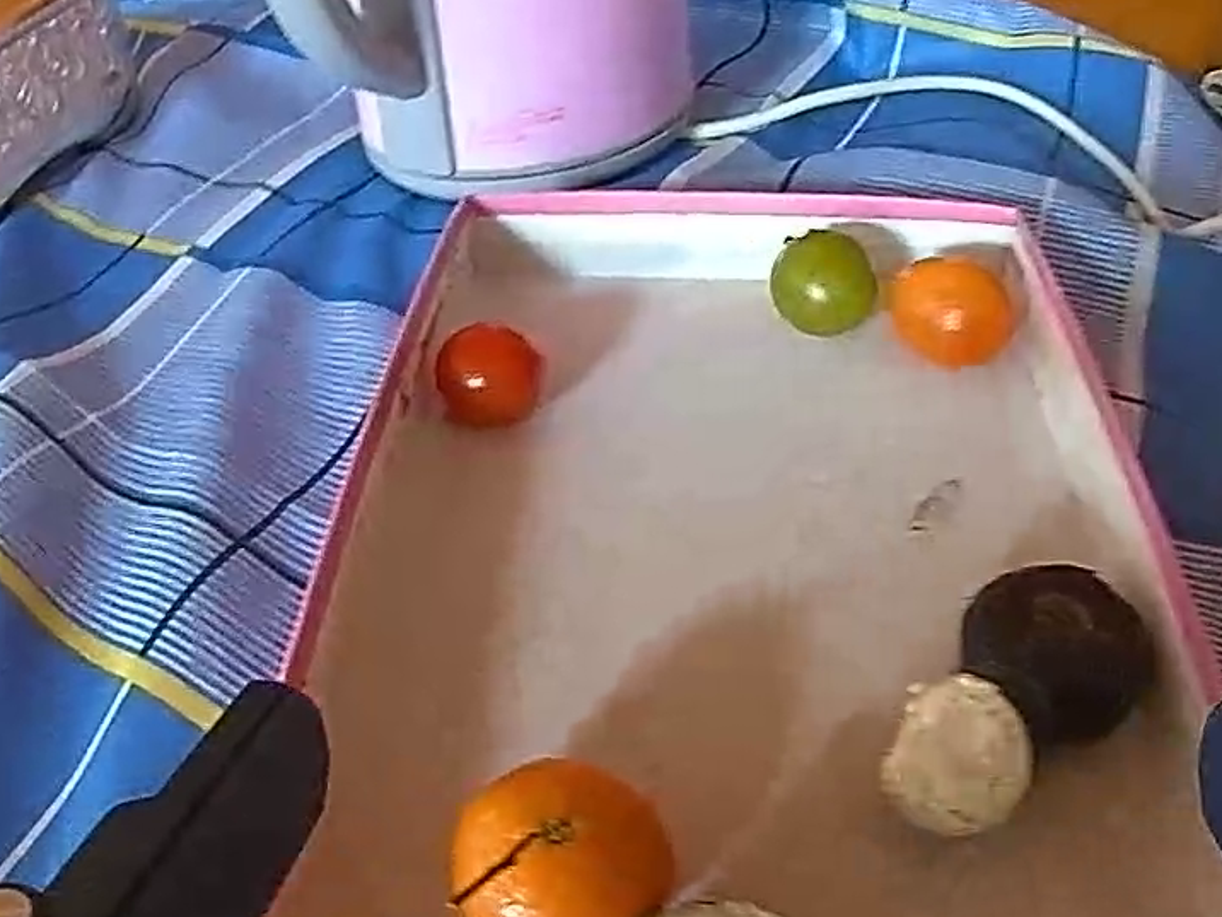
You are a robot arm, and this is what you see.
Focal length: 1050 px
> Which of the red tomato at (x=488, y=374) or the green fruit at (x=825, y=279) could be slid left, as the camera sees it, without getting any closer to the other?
the red tomato
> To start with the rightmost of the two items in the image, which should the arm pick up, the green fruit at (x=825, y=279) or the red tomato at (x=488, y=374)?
the green fruit
